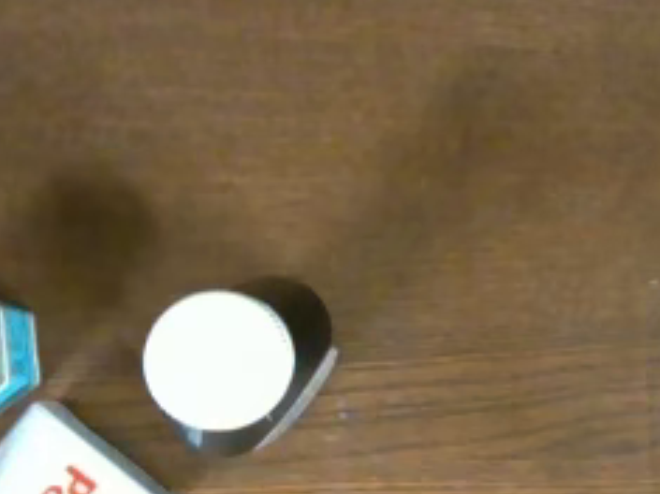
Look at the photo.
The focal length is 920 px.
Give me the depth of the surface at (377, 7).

0.331 meters.

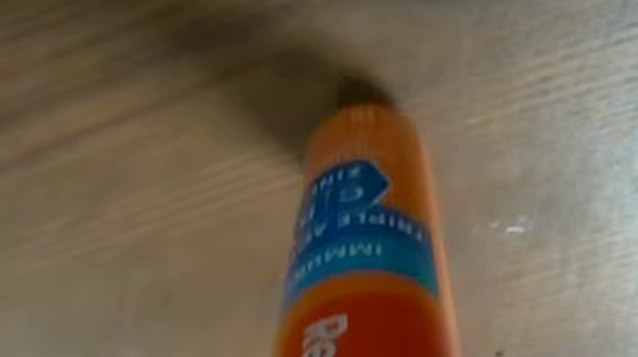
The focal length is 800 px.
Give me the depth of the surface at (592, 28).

0.175 meters.

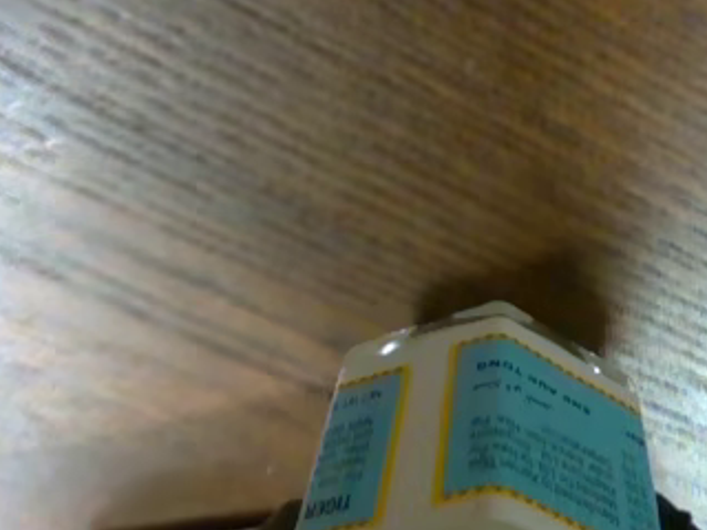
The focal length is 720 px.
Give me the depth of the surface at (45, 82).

0.094 meters.

